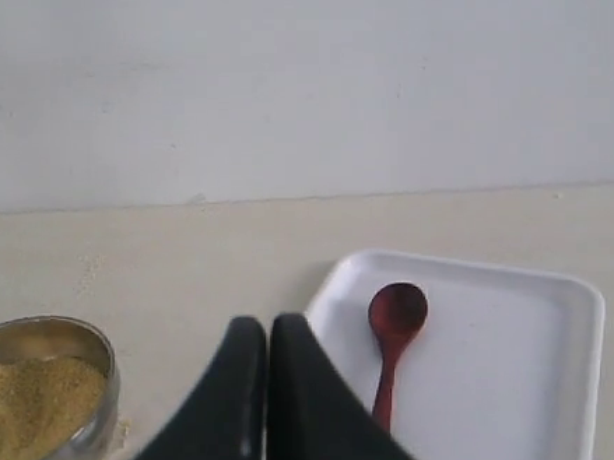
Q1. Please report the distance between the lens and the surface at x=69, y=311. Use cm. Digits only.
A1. 57

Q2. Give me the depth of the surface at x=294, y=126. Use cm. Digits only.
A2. 65

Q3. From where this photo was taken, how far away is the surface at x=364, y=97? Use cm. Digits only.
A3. 63

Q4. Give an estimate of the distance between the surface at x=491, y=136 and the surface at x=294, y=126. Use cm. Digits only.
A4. 18

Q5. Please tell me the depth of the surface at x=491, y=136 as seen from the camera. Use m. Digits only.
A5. 0.64

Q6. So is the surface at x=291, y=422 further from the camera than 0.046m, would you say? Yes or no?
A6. Yes.

